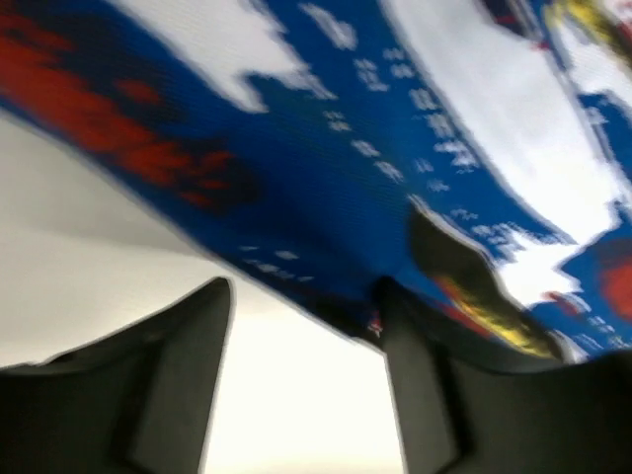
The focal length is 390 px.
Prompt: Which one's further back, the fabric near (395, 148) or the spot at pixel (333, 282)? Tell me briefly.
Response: the spot at pixel (333, 282)

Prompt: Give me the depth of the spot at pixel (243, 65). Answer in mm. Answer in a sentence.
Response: Its depth is about 102 millimeters.

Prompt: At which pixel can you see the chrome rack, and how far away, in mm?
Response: I can't see the chrome rack here.

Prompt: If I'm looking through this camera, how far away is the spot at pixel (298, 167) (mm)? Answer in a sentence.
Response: The depth is 121 millimeters.

